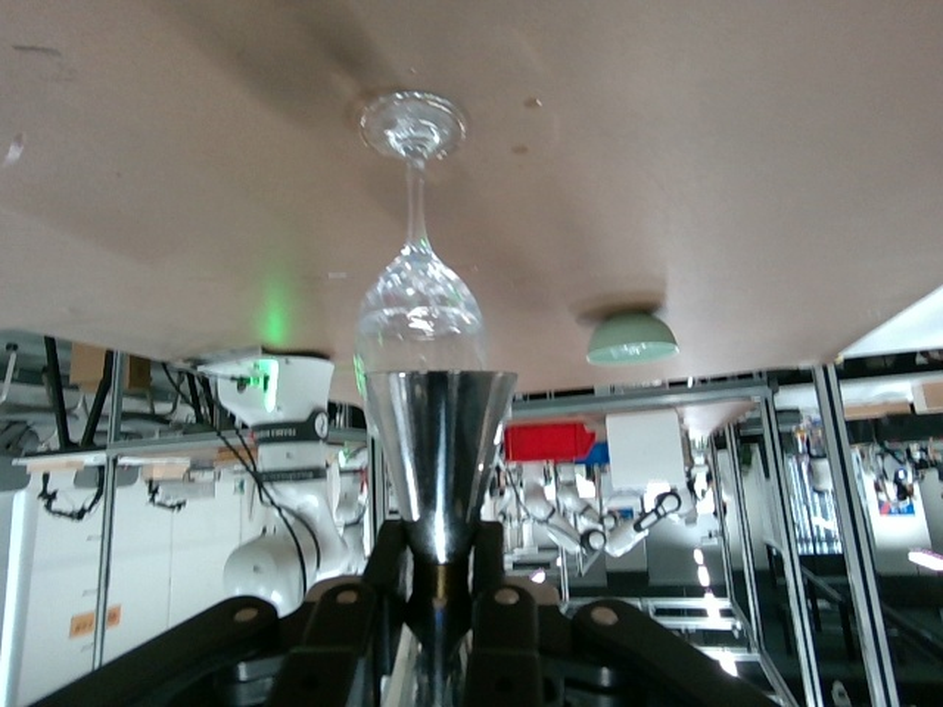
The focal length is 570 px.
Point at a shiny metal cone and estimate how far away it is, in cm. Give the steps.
Pixel: (436, 419)
Edge pixels: (441, 371), (441, 563)
Span in the image = 563 - 371 = 192 px
Real span ≈ 4.8 cm
Distance from the camera = focal length * real span / span in the image = 570 * 4.8 / 192 = 14.2 cm
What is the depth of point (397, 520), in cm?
15.9
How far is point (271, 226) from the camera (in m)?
0.493
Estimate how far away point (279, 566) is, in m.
0.820
